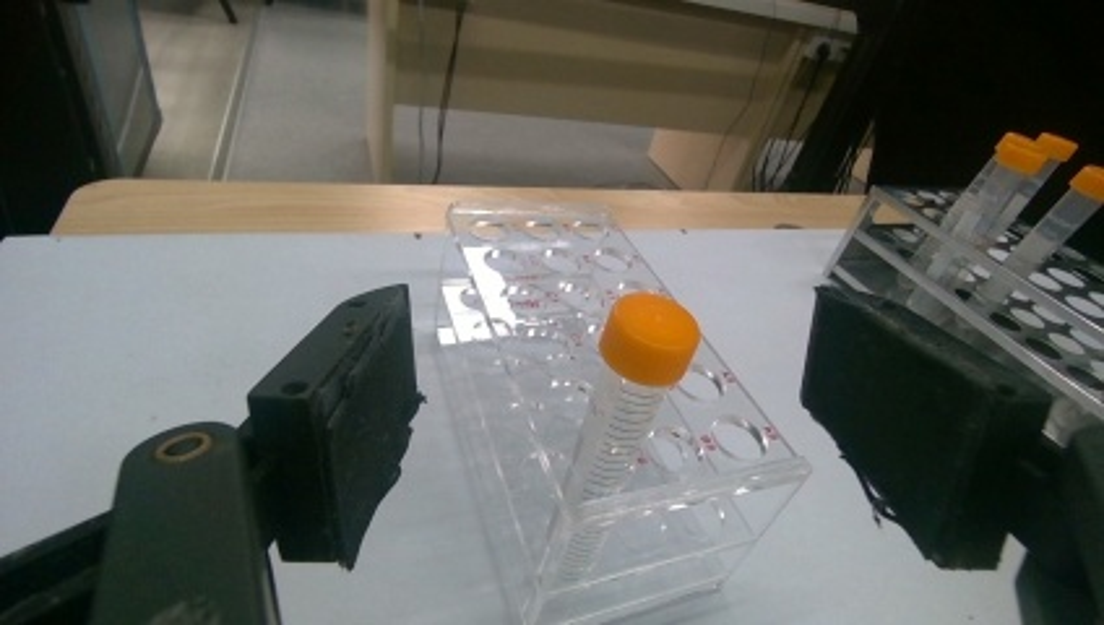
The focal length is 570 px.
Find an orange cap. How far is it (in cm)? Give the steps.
Location: (649, 339)
Endpoints: (607, 320), (690, 357)
Span in the image = √((690 - 607)² + (357 - 320)²) = 91 px
Real span ≈ 2.0 cm
Distance = focal length × real span / span in the image = 570 × 2.0 / 91 = 12.5 cm
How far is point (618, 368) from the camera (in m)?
0.12
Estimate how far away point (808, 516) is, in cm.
24.5
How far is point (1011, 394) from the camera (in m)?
0.07
